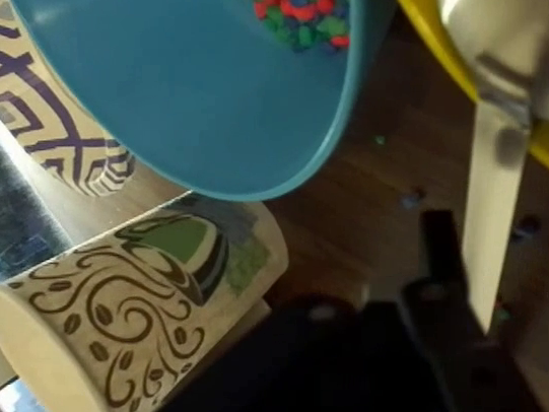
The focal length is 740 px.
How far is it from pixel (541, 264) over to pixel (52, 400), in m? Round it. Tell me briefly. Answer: Pixel (541, 264) and pixel (52, 400) sit about 0.22 meters from each other.
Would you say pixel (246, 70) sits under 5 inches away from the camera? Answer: Nope.
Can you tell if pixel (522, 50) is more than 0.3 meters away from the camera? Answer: Nope.
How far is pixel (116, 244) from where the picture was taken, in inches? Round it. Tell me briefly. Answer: Pixel (116, 244) appears at a camera distance of 13 inches.
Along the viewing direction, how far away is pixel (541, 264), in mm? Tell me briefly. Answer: Pixel (541, 264) sits 246 millimeters from the camera.
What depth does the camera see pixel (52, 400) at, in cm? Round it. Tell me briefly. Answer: The distance between the lens and pixel (52, 400) is 34 centimeters.
